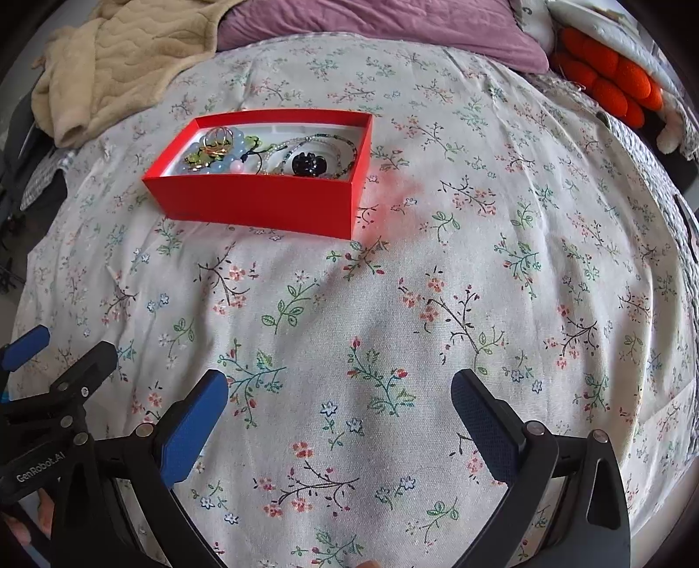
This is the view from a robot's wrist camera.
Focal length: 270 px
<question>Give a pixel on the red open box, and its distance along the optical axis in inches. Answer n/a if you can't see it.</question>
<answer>(261, 202), 6.8 inches</answer>
